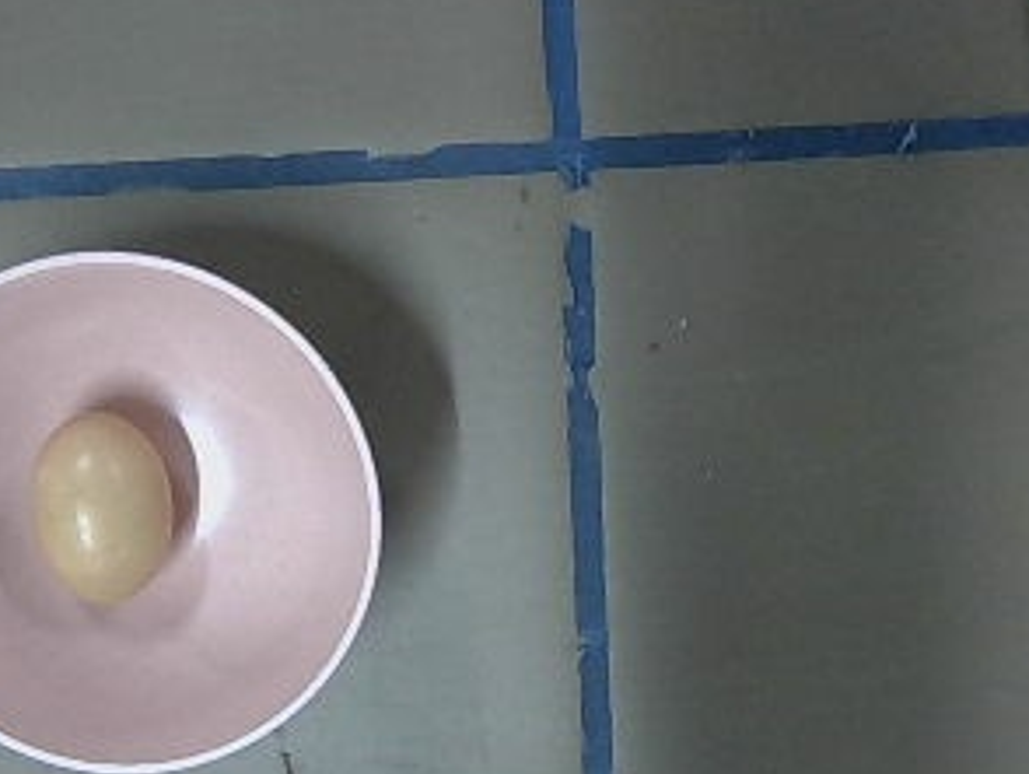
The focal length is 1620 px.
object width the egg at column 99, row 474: 1.6 inches
